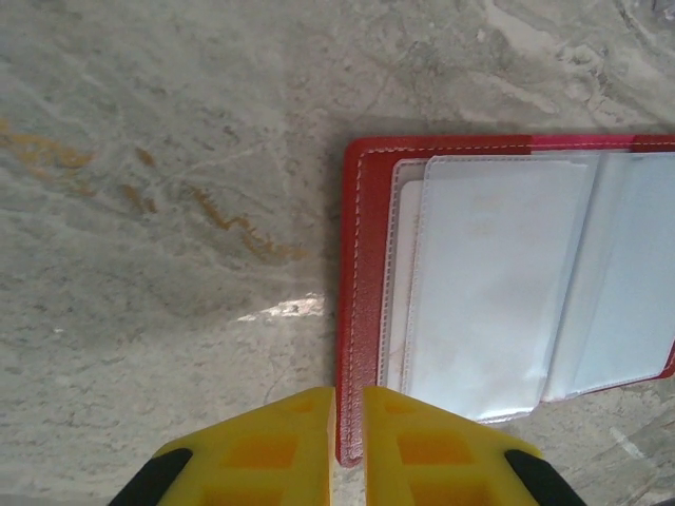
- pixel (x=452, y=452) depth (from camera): 0.07 m
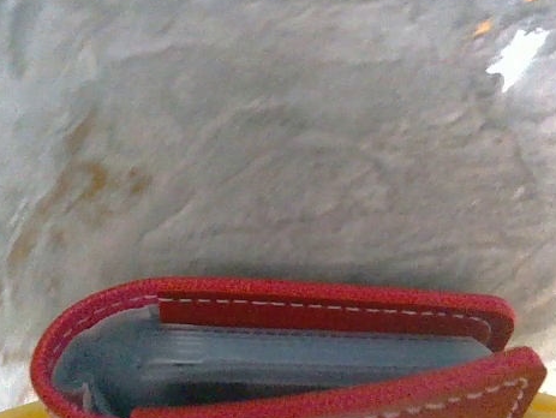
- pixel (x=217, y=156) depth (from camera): 0.07 m
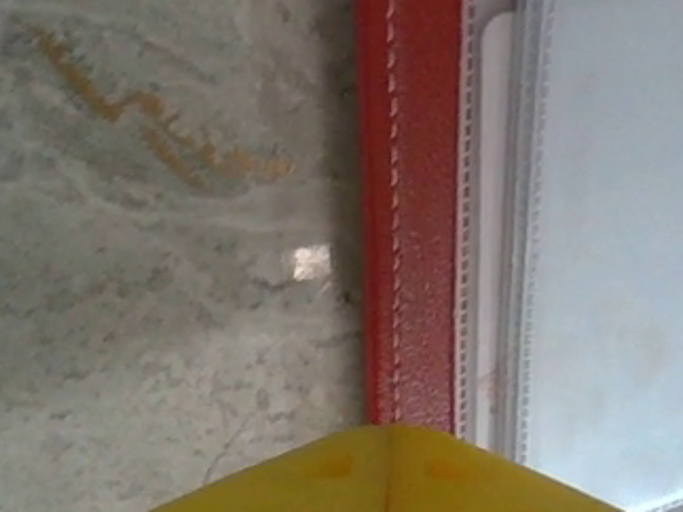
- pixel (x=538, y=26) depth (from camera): 0.09 m
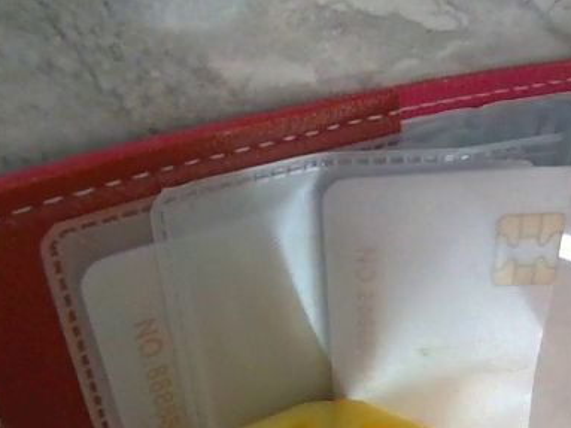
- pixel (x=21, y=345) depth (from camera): 0.07 m
